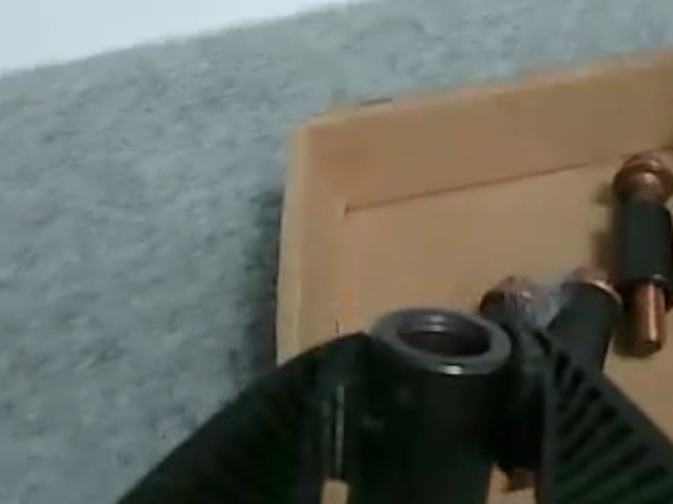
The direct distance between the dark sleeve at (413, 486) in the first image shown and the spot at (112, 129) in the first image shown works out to 31.4 cm.
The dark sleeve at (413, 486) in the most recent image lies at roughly 11.7 cm from the camera.
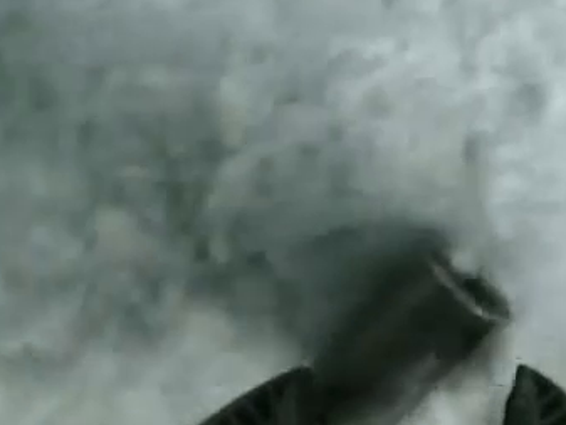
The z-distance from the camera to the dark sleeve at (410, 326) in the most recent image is 11.9 cm.
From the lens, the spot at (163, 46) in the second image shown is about 12.5 cm away.
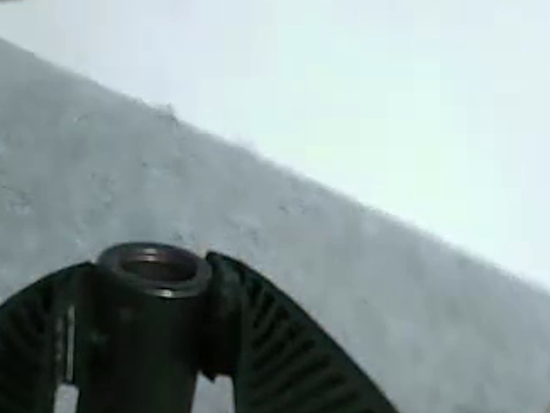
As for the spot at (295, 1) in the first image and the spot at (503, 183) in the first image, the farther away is the spot at (295, 1) in the first image.
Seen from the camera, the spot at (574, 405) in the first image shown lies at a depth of 10.7 cm.
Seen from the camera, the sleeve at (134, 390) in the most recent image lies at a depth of 11.7 cm.
